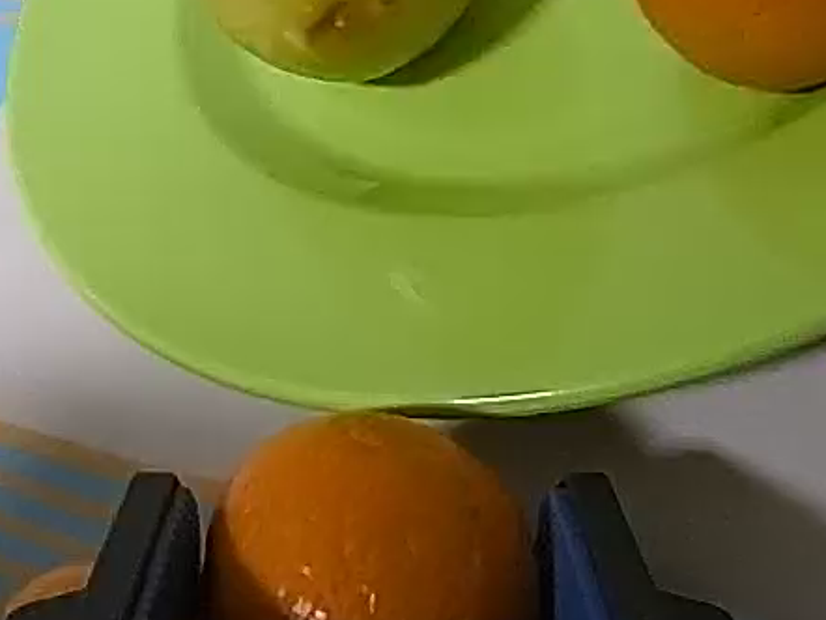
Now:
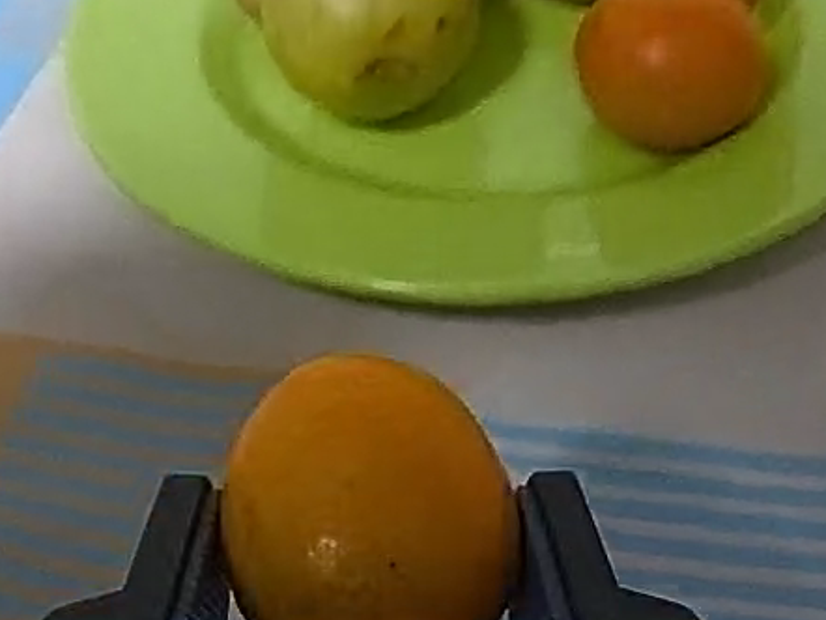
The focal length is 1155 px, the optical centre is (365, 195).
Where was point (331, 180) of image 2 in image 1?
[302, 178]
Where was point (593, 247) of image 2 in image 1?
[628, 291]
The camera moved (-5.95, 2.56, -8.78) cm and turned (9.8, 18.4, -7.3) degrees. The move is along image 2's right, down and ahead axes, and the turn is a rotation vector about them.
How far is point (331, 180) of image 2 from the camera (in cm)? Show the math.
Match in image 1: (302, 178)
Lens distortion: small
Without the rotation = (302, 178) rotated by (-9.8, -18.4, 7.3) degrees = (-104, 351)
Parallax in x = -104 − 331 = -435 px
Pixels from centre = -104 − 365 = -469 px
Depth = (focal length × move right − pixels from centre × move ahead) ÷ parallax = (1155 × (-5.95) − (-469) × (-8.78)) ÷ (-435) = (-6872.25 − 4117.82) ÷ (-435) = -10990.07 ÷ (-435) = 25.3 cm
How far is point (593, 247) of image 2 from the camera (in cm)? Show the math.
Match in image 1: (628, 291)
Lens distortion: small
Without the rotation = (628, 291) rotated by (-9.8, -18.4, 7.3) degrees = (227, 502)
Parallax in x = 227 − 593 = -366 px
Pixels from centre = 227 − 365 = -138 px
Depth = (focal length × move right − pixels from centre × move ahead) ÷ parallax = (1155 × (-5.95) − (-138) × (-8.78)) ÷ (-366) = (-6872.25 − 1211.64) ÷ (-366) = -8083.89 ÷ (-366) = 22.1 cm
